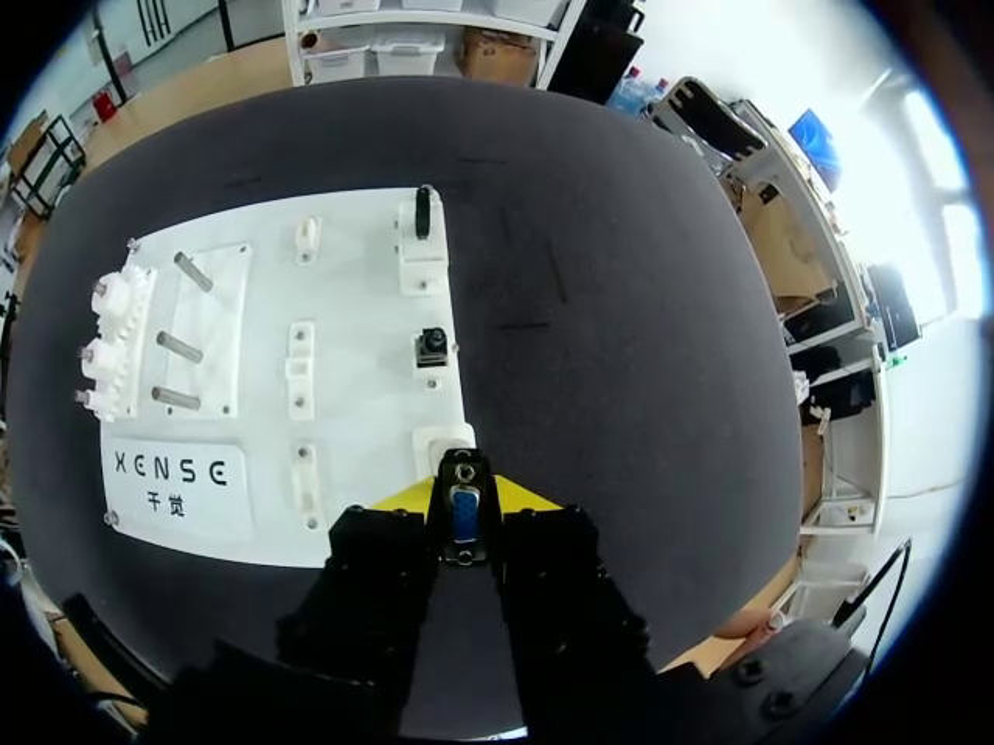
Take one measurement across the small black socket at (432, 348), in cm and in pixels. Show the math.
Physical size ≈ 2.1 cm
Endpoints: (432, 328), (432, 367)
Size in the image = 367 - 328 = 39 px
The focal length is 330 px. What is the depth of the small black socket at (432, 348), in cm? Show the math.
Distance = focal length × physical size / size in the image = 330 × 2.1 / 39 = 17.8 cm
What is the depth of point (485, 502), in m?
0.100
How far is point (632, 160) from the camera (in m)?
0.311
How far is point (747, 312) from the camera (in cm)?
29.3
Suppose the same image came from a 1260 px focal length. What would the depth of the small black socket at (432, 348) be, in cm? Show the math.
Distance = focal length × physical size / size in the image = 1260 × 2.1 / 39 = 67.8 cm
